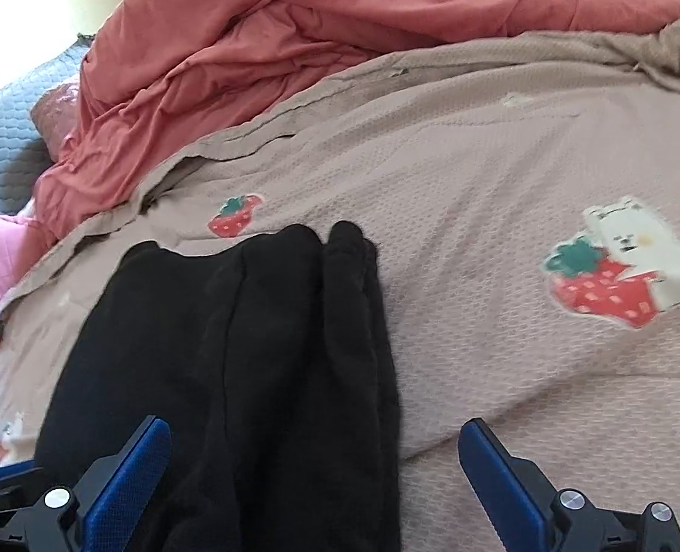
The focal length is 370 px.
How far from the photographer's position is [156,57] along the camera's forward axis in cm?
42.8

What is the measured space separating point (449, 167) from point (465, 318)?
0.427ft

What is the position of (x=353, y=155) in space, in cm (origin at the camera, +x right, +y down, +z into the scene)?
(1.2, -10.4, 30.5)

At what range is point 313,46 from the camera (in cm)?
41.2

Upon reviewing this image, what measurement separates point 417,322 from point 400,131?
0.651 ft

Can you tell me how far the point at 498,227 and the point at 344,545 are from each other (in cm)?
17.5

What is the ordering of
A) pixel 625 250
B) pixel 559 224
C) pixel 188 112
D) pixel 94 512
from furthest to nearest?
pixel 188 112 > pixel 559 224 > pixel 625 250 > pixel 94 512

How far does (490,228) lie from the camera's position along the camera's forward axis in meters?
0.196

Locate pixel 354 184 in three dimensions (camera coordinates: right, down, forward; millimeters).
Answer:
(11, -71, 277)

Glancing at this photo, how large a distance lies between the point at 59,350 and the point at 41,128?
96.9 cm

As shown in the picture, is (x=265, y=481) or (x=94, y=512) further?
(x=265, y=481)

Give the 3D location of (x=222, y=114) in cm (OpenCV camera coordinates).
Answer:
(-15.9, -23.3, 46.6)

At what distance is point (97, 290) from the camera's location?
367mm

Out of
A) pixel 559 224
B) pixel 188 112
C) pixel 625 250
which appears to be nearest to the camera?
pixel 625 250

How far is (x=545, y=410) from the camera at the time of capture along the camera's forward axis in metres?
0.121

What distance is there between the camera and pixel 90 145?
0.471m

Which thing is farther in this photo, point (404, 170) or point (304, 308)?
point (404, 170)

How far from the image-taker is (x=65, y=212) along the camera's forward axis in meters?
0.508

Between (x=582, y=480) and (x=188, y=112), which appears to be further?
(x=188, y=112)

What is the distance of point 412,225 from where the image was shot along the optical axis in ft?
0.738

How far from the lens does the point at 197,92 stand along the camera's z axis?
438mm

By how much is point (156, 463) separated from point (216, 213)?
0.287m

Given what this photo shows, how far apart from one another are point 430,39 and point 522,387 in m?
0.390
